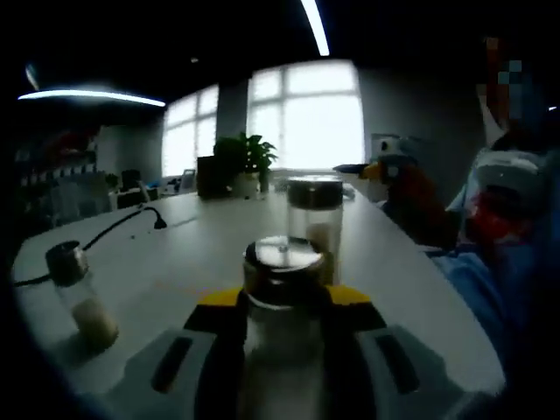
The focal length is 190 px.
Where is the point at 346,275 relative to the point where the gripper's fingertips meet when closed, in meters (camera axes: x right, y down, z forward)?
(0.082, 0.036, 0.091)

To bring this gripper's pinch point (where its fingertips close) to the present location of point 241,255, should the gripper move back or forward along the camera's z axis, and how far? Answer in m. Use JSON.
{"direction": "forward", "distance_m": 0.158}

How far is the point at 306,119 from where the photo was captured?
7.822 feet

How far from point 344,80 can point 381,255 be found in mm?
2756

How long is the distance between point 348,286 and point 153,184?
3.570 meters

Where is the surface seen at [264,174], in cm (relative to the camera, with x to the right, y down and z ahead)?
(-12.7, -21.2, 115.4)

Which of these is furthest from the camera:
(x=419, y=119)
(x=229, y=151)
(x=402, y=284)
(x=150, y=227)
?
(x=419, y=119)

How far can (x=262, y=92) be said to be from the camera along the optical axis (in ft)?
8.188

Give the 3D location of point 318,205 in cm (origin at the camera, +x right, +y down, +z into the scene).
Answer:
(2.9, -0.2, 15.3)

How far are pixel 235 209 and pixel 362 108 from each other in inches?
93.91

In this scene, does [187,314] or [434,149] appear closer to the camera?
[187,314]

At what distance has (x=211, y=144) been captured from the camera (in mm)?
2964

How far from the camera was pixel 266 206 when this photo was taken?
0.682m

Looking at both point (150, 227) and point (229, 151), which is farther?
point (229, 151)

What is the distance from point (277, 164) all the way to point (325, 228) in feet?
8.387

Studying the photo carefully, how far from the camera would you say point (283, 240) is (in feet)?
0.375

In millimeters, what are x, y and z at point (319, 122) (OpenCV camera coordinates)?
(494, -1201, 2339)

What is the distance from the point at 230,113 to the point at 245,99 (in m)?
0.347

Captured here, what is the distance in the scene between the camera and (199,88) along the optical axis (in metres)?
2.751

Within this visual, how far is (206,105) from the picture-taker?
2.863 m

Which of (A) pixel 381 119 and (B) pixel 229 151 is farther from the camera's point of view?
(A) pixel 381 119

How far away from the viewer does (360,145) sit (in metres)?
2.236

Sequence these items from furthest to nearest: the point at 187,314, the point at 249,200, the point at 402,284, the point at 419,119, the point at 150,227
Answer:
the point at 419,119 → the point at 249,200 → the point at 150,227 → the point at 402,284 → the point at 187,314

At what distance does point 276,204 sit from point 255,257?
0.654 m

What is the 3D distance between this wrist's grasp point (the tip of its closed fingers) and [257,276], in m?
0.045

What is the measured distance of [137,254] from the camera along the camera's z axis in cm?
24.9

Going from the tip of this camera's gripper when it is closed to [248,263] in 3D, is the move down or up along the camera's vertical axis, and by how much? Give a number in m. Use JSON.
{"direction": "up", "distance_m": 0.022}
